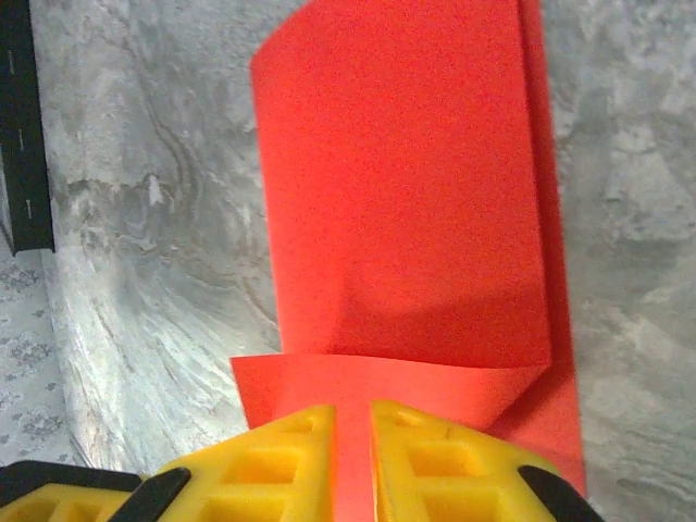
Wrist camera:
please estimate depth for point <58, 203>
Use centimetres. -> 47.9 centimetres.
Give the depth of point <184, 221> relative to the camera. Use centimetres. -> 21.9 centimetres.
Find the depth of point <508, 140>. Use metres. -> 0.087 metres.
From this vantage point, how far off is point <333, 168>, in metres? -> 0.124 metres.
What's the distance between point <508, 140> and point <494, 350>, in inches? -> 1.8 inches.
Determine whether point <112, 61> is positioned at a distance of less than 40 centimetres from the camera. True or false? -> True.
